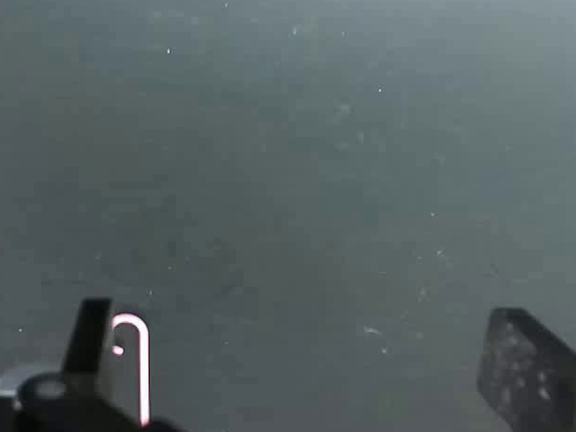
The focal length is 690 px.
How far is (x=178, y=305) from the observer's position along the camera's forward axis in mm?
622

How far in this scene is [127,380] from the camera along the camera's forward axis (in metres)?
0.64

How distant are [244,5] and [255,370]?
0.33 metres

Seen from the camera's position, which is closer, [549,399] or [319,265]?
[549,399]

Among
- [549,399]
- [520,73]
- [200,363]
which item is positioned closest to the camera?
[549,399]

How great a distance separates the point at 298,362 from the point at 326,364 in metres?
0.03

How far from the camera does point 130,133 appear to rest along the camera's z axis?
575 mm

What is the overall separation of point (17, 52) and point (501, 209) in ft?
1.41

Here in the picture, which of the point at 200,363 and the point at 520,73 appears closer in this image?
the point at 520,73

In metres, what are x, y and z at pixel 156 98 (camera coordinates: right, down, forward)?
(-0.109, -0.098, 0.569)

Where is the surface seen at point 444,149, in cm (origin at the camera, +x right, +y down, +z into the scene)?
(12.6, -5.4, 60.4)

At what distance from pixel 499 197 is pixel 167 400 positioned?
0.35 metres

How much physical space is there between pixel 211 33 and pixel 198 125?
0.07 metres

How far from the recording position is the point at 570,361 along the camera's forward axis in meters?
0.14

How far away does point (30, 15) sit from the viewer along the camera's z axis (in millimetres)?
542

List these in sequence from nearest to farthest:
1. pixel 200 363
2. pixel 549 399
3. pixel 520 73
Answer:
pixel 549 399
pixel 520 73
pixel 200 363

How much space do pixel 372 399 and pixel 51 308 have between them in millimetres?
315

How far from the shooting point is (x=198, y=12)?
553 mm

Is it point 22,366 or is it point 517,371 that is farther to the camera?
point 22,366

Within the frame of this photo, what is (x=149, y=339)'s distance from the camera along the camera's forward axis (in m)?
0.63

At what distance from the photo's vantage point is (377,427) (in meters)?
0.67

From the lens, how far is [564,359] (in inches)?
5.55

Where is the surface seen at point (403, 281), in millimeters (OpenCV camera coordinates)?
(100, 59, 635)
